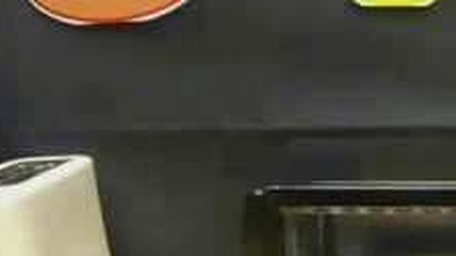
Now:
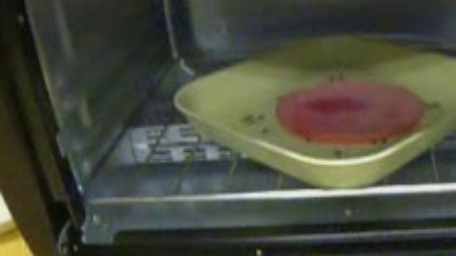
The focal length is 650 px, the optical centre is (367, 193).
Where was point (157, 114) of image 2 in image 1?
out of view
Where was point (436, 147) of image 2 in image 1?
out of view
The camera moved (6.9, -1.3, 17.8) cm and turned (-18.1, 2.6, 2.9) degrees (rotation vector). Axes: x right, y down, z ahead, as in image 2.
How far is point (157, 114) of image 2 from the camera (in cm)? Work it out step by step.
Match in image 1: out of view, so can't triangulate
Estimated depth ≈ 39.2 cm
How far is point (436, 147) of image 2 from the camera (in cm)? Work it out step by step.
Match in image 1: out of view, so can't triangulate
Estimated depth ≈ 34.5 cm
